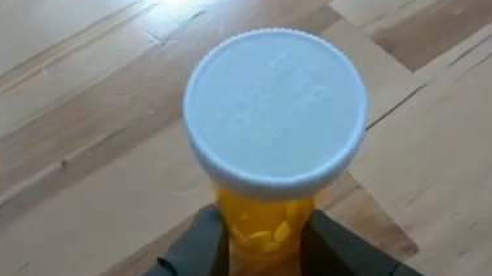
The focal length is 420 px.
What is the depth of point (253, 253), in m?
0.11
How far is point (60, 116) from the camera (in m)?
0.15
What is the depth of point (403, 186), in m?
0.12
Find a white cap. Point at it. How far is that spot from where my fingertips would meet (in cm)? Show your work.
Where the fingertips would meet: at (271, 230), depth ≈ 11.0 cm
White cap: at (276, 94), depth ≈ 6.3 cm
Ahead = object depth − fingertip depth = 6.3 − 11.0 = -4.7 cm
Right of the fingertips ≈ -0.3 cm
Down from the fingertips ≈ -2.8 cm
Straight-line distance = √(ahead² + right² + down²) = √((-4.7)² + (-0.3)² + (-2.8)²) = 5.5 cm
